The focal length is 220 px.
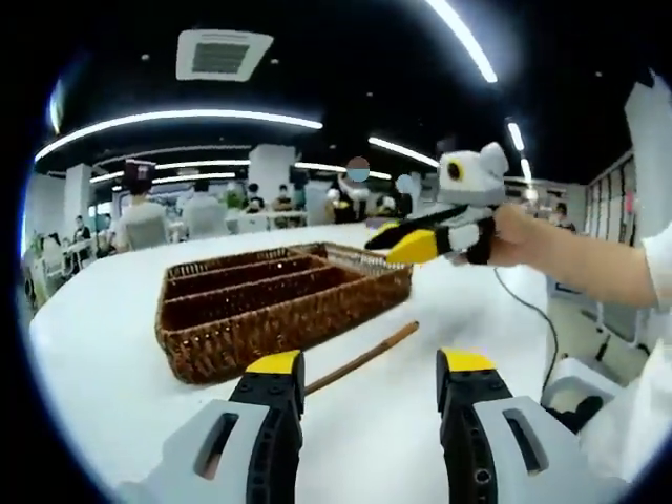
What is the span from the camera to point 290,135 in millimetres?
3733

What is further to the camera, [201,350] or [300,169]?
[300,169]

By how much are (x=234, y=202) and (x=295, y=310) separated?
9.630 ft

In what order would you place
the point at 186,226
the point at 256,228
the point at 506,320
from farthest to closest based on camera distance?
the point at 256,228, the point at 186,226, the point at 506,320

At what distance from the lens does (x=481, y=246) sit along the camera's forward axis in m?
0.244

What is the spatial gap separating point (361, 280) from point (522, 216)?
20.6 cm

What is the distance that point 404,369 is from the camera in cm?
18.0

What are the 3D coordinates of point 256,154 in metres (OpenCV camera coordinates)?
(-1.941, -1.967, 3.573)

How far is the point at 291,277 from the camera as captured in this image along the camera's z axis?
0.279 meters

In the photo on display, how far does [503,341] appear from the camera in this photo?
0.205m

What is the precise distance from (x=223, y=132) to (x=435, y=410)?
4.643 metres

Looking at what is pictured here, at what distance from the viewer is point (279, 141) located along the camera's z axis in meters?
3.684

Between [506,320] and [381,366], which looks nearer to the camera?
[381,366]

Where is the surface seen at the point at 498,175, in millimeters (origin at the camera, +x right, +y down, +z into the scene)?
(161, -96, 209)

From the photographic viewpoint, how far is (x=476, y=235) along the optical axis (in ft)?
0.665

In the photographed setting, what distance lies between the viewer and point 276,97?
7.643 ft

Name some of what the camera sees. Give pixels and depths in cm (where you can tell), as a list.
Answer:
- white table (95,347)
- wicker tray (269,312): 17.5 cm
- thin wooden stick (363,357): 19.3 cm

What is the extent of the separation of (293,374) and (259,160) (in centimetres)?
444.5
